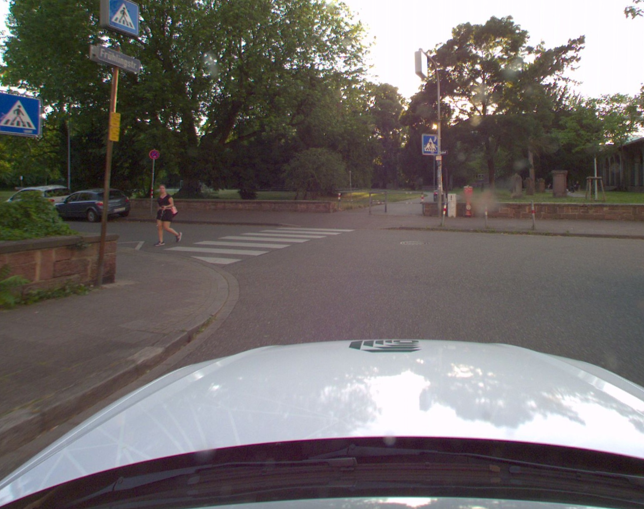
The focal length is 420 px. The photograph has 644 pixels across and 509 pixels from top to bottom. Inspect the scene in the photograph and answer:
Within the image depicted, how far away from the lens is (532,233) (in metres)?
11.9

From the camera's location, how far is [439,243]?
32.8 feet

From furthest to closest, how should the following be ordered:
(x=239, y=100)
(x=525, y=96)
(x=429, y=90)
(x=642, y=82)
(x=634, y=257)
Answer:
(x=429, y=90), (x=525, y=96), (x=239, y=100), (x=642, y=82), (x=634, y=257)

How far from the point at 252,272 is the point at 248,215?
1237cm

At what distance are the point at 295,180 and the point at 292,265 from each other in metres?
13.9

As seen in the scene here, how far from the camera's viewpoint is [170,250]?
437 inches

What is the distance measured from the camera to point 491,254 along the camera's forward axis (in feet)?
27.0

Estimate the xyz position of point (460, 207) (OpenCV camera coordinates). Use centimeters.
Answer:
(573, -186, 1682)

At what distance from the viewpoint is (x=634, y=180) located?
4614 cm

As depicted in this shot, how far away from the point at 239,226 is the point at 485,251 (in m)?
10.1

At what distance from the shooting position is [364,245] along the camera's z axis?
33.2 ft

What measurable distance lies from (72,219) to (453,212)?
13.4 metres

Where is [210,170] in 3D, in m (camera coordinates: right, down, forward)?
(-5.81, -4.44, 23.09)

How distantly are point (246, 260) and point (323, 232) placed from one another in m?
4.79

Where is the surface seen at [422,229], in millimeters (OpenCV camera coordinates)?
(3217, -763, 13238)

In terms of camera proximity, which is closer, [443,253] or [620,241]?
[443,253]

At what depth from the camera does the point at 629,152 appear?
4614 centimetres

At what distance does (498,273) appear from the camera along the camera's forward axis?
263 inches

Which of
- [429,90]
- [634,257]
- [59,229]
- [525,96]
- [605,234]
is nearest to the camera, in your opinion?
[59,229]

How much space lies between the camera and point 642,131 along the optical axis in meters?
12.7

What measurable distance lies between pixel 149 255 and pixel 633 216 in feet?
50.3

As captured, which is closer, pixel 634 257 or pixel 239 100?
pixel 634 257

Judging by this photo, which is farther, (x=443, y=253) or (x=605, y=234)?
(x=605, y=234)
